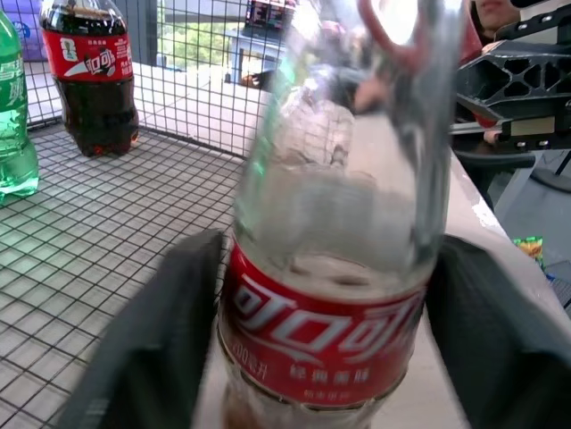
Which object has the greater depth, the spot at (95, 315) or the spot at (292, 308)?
the spot at (95, 315)
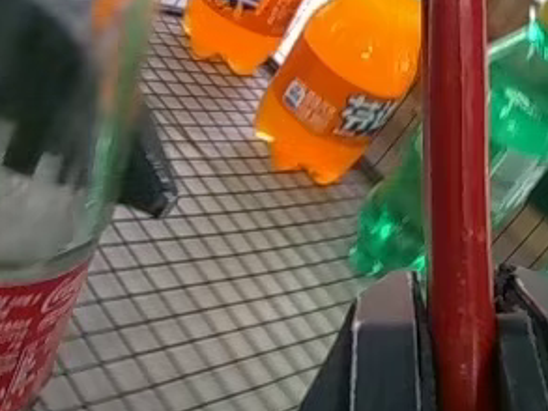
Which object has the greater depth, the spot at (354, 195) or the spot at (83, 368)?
the spot at (354, 195)
